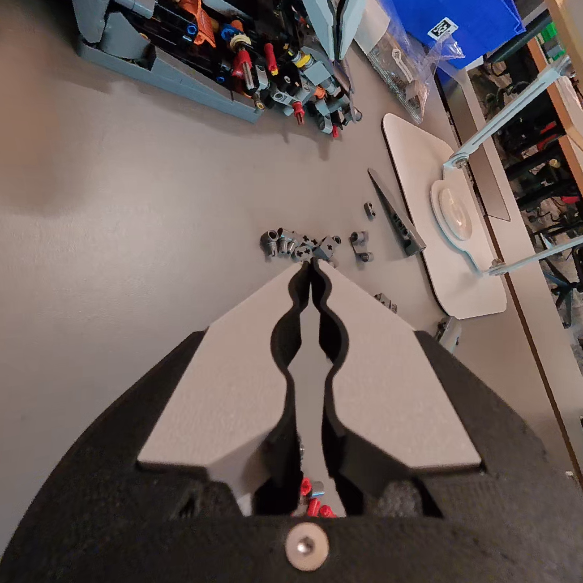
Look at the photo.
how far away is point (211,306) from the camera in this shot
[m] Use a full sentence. The camera is separated from point (211,306) by 0.183 metres.
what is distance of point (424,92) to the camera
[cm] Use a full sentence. The depth of point (424,92) is 41.7 centimetres.
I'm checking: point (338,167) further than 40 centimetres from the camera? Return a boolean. False
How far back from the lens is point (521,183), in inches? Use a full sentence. Seen from the camera, point (521,183) lies at a depth of 140.1 inches.
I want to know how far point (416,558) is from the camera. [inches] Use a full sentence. Relative to the camera, point (416,558) sits at a depth of 1.8 inches.
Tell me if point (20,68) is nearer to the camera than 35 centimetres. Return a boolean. True
